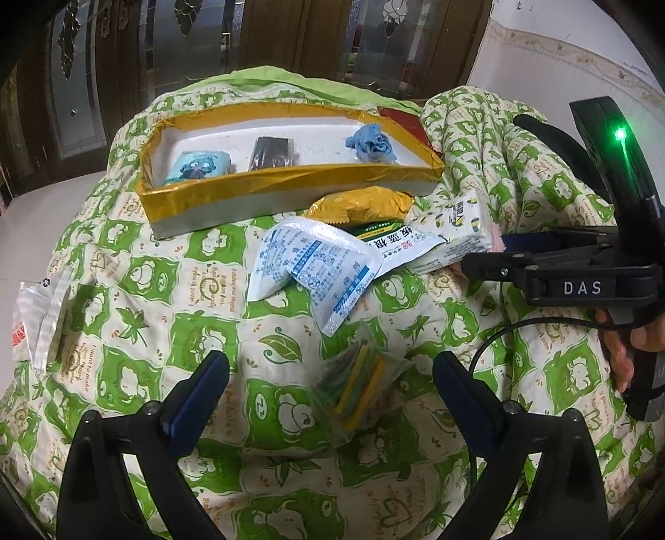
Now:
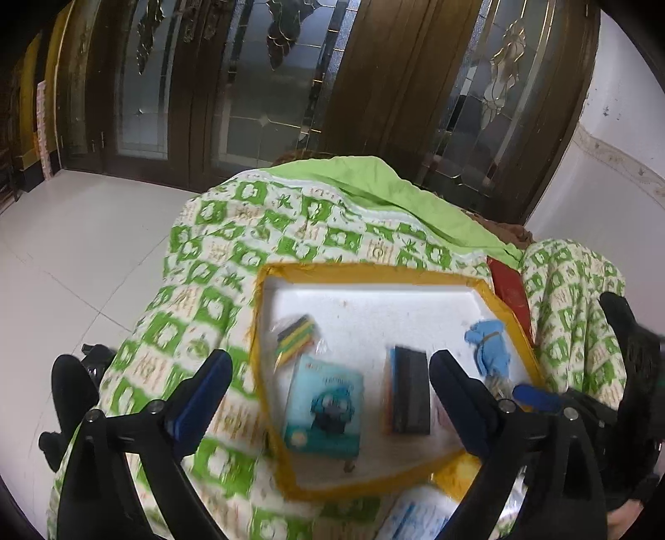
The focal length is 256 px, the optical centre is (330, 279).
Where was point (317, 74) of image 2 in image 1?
[224, 28]
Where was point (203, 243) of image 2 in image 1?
[130, 144]
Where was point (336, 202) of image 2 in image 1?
[226, 91]
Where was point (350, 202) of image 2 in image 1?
[239, 91]
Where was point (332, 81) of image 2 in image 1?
[238, 30]
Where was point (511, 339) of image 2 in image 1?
[397, 139]
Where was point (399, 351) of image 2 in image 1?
[262, 138]
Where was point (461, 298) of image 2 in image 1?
[343, 128]
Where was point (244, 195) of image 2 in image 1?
[158, 108]
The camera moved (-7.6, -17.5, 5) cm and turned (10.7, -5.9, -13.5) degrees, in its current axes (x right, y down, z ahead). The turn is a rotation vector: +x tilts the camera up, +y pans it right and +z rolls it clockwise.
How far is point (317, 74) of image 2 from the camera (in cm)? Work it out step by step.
Match in image 1: (224, 28)
Lens distortion: too large to triangulate
Estimated depth ≈ 73.5 cm
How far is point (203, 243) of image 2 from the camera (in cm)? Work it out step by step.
Match in image 1: (130, 144)
Lens distortion: too large to triangulate
Estimated depth ≈ 28.0 cm
